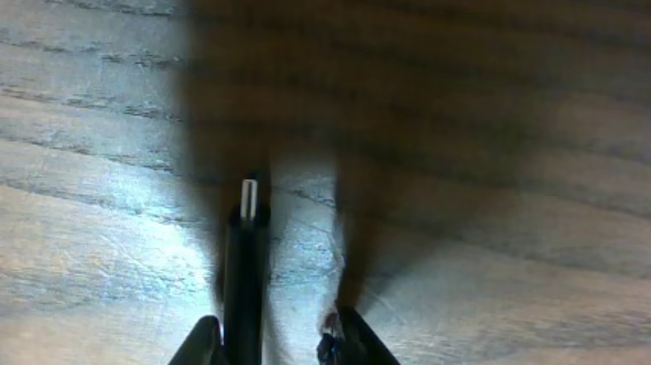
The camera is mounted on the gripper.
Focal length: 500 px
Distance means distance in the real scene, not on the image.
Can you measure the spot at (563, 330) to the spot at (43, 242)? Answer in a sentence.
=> Taking depth into account, the spot at (563, 330) and the spot at (43, 242) are 10.2 centimetres apart.
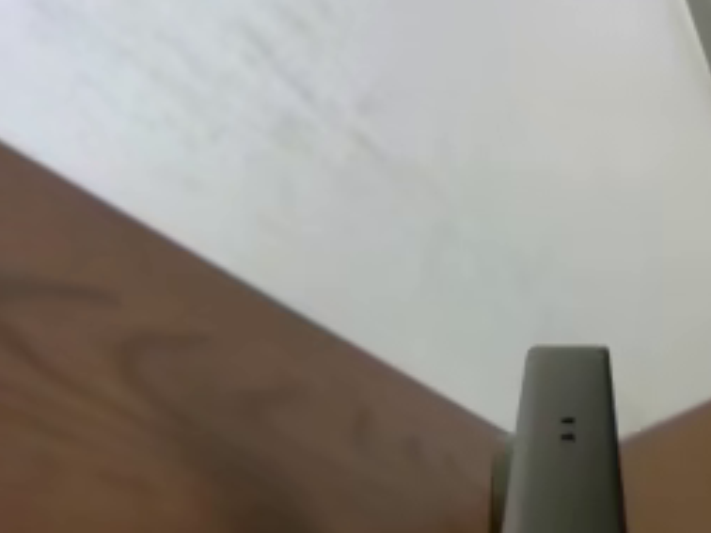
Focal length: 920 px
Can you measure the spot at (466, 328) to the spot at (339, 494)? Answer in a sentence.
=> Taking depth into account, the spot at (466, 328) and the spot at (339, 494) are 21.6 centimetres apart.
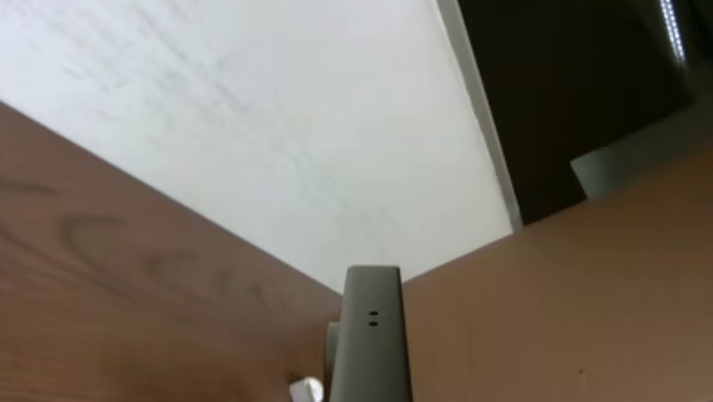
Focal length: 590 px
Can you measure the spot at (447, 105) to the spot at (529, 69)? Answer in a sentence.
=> Taking depth into account, the spot at (447, 105) and the spot at (529, 69) are 33.5 centimetres apart.
